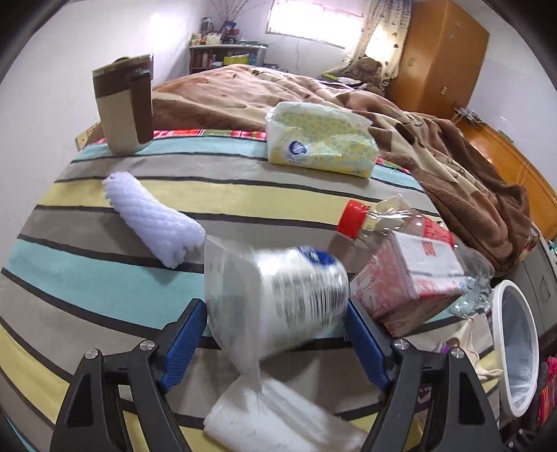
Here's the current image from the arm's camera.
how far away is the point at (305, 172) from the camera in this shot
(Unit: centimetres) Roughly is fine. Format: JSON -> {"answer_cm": 24}
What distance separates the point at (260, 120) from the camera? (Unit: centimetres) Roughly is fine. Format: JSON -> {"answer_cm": 43}
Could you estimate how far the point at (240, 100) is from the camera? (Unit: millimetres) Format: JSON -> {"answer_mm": 506}
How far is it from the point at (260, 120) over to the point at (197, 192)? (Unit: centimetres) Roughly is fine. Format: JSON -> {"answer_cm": 34}
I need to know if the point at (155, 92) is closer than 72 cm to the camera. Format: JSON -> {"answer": true}
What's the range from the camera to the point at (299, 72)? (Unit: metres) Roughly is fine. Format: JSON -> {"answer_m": 1.84}
